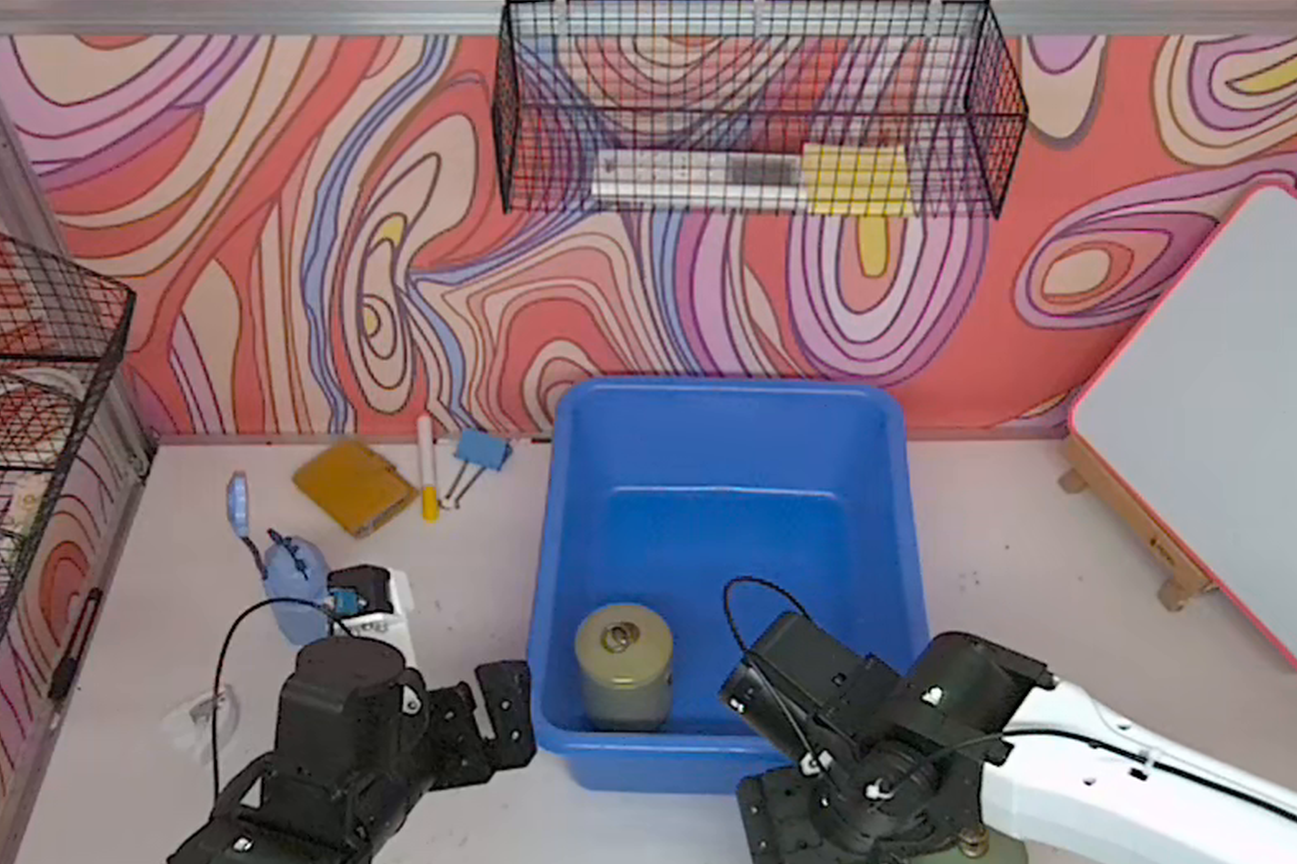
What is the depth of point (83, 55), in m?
0.952
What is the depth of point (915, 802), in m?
0.551
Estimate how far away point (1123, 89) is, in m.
0.989
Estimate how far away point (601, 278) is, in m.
1.131
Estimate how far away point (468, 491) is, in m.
1.180
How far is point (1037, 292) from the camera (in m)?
1.144
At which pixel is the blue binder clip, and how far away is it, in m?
(484, 453), 1.207 m
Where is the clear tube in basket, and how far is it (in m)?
(761, 175), 0.826 m
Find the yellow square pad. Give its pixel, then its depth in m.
(353, 481), 1.178 m
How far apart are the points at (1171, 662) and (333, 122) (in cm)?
86.9
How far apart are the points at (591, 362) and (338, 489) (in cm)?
27.9
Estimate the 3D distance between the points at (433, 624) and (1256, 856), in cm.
74.5
